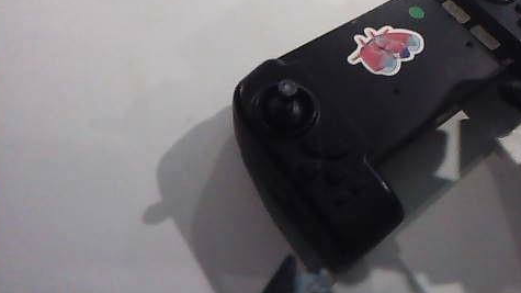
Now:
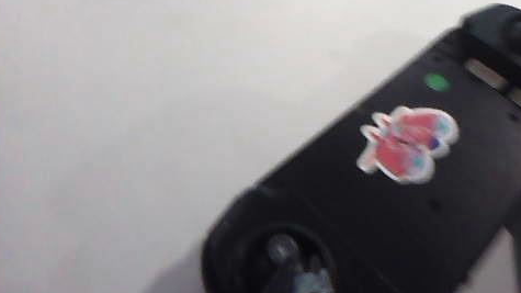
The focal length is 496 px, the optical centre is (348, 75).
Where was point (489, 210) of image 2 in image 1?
[439, 99]
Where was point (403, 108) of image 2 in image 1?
[388, 27]
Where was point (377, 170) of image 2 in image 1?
[360, 63]
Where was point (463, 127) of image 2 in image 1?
[429, 45]
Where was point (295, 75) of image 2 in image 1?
[311, 6]
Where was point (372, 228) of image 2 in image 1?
[350, 98]
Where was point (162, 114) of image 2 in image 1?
[214, 23]
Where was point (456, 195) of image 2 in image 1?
[416, 87]
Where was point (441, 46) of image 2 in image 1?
out of view
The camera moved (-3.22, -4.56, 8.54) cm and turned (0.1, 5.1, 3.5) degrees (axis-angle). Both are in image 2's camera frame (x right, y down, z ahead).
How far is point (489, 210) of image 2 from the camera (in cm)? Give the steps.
Same point in image 1: (439, 99)
Lens distortion: small
Corrected for the turn = (439, 99) rotated by (-0.1, -5.1, -3.5) degrees = (395, 95)
Parallax in y = 95 − 210 = -115 px
Pixels from centre = 95 − 75 = 20 px
Depth = (focal length × move down − pixels from centre × move ahead) / parallax = (496 × (-4.56) − 20 × 8.54) / (-115) = (-2261.76 − 170.8) / (-115) = -2432.56 / (-115) = 21.2 cm
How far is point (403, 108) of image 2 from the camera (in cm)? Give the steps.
Same point in image 1: (388, 27)
Lens distortion: small
Corrected for the turn = (388, 27) rotated by (-0.1, -5.1, -3.5) degrees = (341, 27)
Parallax in y = 27 − 108 = -81 px
Pixels from centre = 27 − 75 = -48 px
Depth = (focal length × move down − pixels from centre × move ahead) / parallax = (496 × (-4.56) − (-48) × 8.54) / (-81) = (-2261.76 − (-409.92)) / (-81) = -1851.84 / (-81) = 22.9 cm
